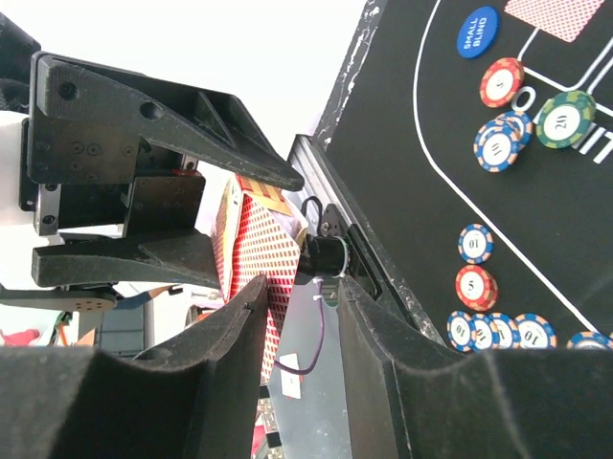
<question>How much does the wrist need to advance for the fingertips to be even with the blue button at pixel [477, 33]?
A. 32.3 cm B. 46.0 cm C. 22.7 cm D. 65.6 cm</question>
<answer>A</answer>
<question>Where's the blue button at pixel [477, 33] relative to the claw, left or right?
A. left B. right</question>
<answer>B</answer>
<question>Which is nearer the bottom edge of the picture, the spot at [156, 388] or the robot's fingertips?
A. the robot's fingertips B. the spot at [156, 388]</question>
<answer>B</answer>
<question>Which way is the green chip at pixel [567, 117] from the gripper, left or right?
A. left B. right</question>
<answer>B</answer>
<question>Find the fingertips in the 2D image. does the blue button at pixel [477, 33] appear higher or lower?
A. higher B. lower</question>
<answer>A</answer>
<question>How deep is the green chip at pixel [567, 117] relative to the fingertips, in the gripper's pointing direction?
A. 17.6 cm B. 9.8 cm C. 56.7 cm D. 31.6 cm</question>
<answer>A</answer>
